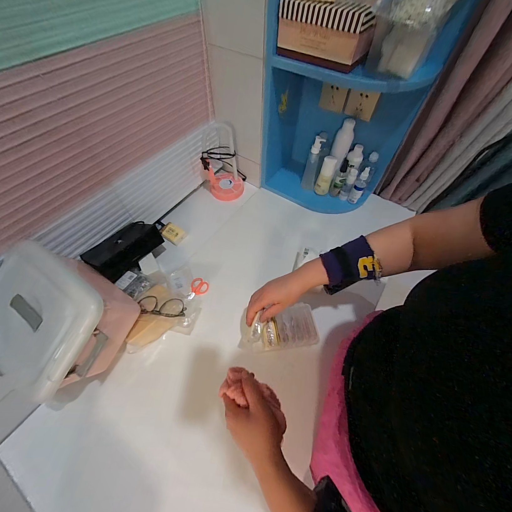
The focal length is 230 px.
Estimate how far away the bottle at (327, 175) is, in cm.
83.8
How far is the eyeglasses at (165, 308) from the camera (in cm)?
56.1
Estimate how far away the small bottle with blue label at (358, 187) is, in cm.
79.4
